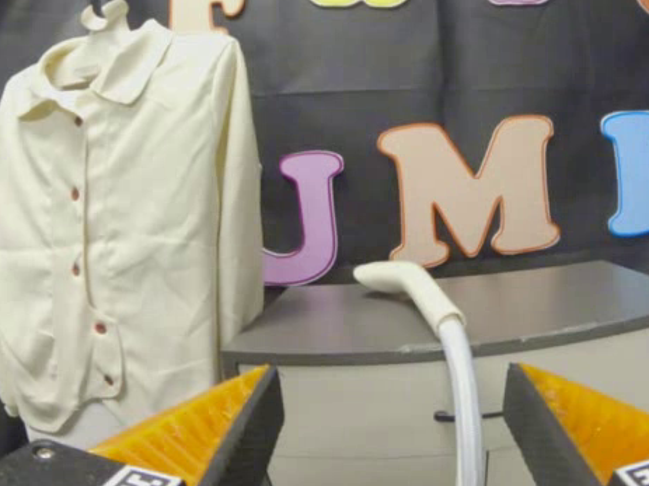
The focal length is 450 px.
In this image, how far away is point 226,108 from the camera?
1.639 feet

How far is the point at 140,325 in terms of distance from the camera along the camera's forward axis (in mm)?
487

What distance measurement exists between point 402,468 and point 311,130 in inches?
27.05

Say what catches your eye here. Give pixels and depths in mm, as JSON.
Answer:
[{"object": "grey cabinet", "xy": [572, 311], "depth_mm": 438}, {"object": "cream shirt", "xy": [118, 217], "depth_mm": 492}]

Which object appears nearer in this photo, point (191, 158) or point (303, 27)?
point (191, 158)

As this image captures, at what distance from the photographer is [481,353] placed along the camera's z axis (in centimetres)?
39.9

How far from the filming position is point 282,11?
0.826m

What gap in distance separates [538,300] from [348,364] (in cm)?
25.8

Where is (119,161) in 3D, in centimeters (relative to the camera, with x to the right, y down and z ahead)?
(-24.7, -10.0, 49.2)

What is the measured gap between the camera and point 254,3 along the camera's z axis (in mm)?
830

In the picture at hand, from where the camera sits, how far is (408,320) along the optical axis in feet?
1.660

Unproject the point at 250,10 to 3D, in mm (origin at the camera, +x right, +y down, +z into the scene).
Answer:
(-179, -553, 834)

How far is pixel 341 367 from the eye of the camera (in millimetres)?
426

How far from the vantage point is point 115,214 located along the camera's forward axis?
1.615ft

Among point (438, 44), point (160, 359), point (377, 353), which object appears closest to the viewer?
point (377, 353)

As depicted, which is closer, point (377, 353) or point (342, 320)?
point (377, 353)

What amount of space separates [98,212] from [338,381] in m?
0.347

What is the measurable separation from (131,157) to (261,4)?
0.578m
